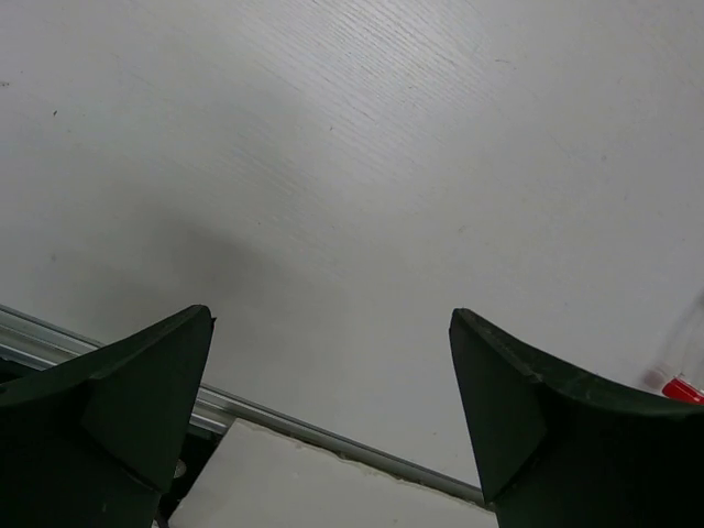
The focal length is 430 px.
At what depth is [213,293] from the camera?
30.4cm

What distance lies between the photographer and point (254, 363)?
1.080 ft

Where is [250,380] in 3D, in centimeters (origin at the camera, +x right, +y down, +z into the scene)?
(-7.2, 8.6, 33.4)

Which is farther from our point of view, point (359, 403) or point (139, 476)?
point (359, 403)

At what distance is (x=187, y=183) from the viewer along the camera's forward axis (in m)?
0.275

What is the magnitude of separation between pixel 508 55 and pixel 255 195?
19.1 cm

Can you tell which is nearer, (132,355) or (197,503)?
(132,355)

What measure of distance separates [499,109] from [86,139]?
26.6 cm

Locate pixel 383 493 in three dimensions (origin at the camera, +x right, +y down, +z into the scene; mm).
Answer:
(37, 207, 395)

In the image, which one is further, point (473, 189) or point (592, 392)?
point (473, 189)

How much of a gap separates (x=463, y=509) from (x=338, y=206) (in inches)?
13.06

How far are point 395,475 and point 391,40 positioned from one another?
0.359 m

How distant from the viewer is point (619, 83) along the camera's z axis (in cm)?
30.2

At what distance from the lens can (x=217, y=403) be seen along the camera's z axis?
33.6cm

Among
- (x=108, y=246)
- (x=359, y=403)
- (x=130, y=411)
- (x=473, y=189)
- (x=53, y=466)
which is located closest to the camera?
(x=53, y=466)

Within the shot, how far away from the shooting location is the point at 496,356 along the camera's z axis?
0.337ft

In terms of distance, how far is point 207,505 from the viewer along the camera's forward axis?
14.35 inches

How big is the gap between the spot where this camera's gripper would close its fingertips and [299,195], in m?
0.157

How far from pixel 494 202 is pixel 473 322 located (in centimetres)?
21.6

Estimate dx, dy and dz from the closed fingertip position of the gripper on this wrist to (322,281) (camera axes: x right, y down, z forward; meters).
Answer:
(-0.010, -0.007, 0.166)

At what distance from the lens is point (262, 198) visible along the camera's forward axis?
28.7 centimetres

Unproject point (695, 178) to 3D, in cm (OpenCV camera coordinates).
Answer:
(28.2, -7.2, 34.2)

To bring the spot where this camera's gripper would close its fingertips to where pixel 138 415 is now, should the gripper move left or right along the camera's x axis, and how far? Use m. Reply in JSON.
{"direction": "left", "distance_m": 0.043}

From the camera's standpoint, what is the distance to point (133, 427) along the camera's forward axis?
0.323 feet

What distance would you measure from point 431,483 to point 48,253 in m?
0.373

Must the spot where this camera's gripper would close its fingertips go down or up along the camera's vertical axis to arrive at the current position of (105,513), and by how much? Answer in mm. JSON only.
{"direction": "down", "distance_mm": 34}

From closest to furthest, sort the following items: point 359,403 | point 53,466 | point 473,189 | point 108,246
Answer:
point 53,466
point 108,246
point 473,189
point 359,403
